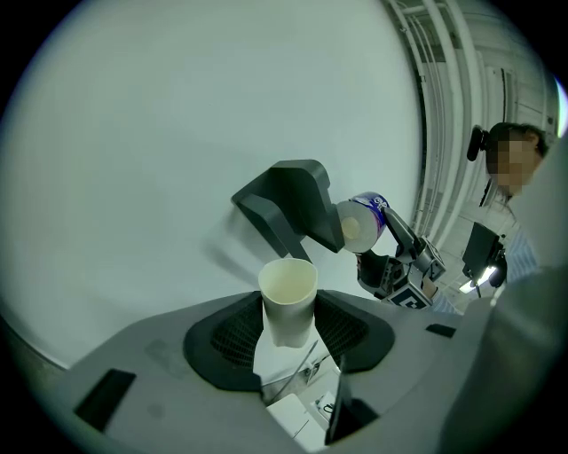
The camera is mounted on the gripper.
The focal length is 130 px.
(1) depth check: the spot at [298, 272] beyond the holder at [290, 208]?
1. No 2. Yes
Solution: 1.
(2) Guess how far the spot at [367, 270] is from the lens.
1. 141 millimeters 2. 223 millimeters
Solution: 2.
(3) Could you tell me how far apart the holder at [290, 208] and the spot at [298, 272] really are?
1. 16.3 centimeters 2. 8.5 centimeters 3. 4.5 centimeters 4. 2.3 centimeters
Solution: 1.
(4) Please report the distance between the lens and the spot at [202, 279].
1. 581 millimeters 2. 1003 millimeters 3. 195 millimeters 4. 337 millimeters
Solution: 3.
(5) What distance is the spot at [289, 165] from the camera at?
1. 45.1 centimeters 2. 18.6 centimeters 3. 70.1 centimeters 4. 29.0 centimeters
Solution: 2.
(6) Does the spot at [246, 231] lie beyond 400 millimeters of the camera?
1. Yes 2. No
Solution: 2.
